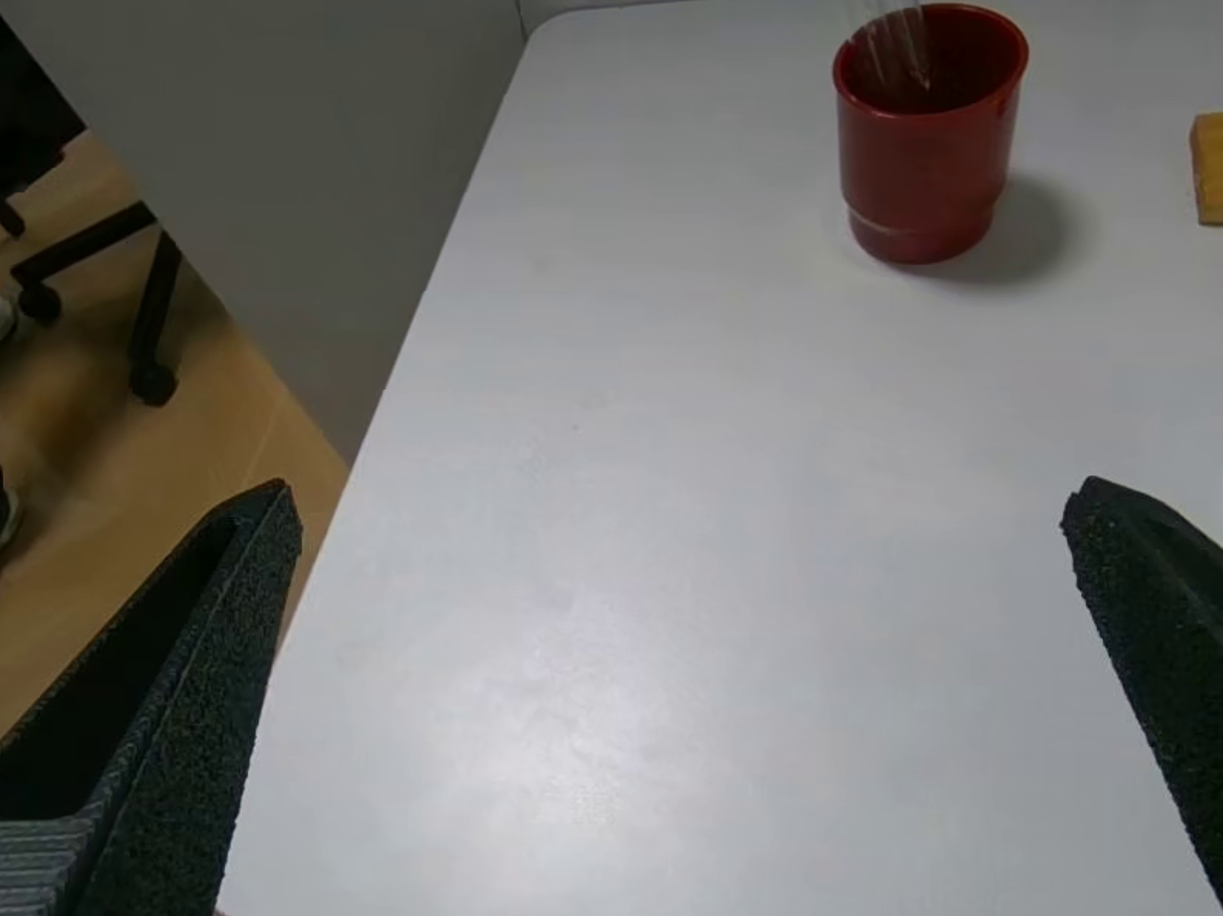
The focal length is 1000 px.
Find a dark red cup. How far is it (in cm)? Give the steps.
Pixel: (923, 136)
Opposite edges: (840, 133), (1012, 133)
Size in pixels = 1012 - 840 = 172 px
Actual size: about 7.3 cm
Depth = focal length * actual size / size in pixels = 1000 * 7.3 / 172 = 42.4 cm
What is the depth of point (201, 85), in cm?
80.1
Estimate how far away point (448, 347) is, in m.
0.53
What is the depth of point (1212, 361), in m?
0.42
